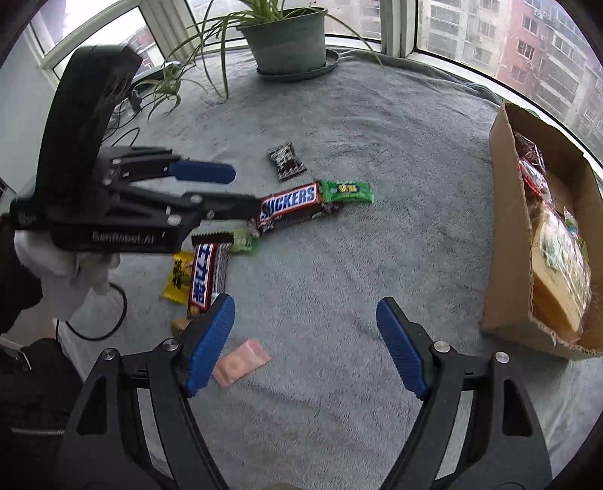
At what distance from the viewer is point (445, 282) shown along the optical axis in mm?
156

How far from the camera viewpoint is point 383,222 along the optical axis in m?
0.19

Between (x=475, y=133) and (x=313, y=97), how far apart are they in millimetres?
231

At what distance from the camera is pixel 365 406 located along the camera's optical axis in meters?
0.13

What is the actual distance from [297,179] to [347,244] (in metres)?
0.08

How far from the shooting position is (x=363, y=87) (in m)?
0.29

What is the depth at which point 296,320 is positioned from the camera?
16.6 centimetres

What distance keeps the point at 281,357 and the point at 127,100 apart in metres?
0.81

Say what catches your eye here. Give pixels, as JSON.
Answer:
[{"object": "cardboard box", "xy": [505, 226]}]

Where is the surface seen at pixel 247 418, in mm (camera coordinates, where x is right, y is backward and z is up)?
(-42, -135, -139)

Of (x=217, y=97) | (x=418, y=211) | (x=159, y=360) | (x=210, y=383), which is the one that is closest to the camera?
(x=159, y=360)

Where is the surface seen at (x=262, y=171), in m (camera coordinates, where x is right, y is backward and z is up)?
(-0.043, -0.237, 0.070)

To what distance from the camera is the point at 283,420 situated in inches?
5.19

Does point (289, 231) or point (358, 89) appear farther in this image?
point (358, 89)

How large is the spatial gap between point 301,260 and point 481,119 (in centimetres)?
32.6

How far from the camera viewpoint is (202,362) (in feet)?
0.23

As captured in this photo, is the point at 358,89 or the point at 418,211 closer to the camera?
the point at 418,211

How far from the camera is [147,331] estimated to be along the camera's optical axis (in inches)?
7.00
